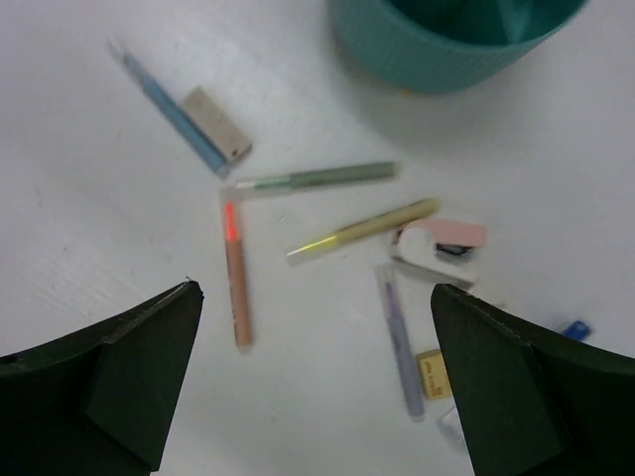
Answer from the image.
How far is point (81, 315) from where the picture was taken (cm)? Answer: 27.6 cm
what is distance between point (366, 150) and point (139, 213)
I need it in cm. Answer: 17.2 cm
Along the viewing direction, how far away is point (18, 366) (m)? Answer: 0.069 m
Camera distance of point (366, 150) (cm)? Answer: 29.2 cm
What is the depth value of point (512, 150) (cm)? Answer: 30.2 cm
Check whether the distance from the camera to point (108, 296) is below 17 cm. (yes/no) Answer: No
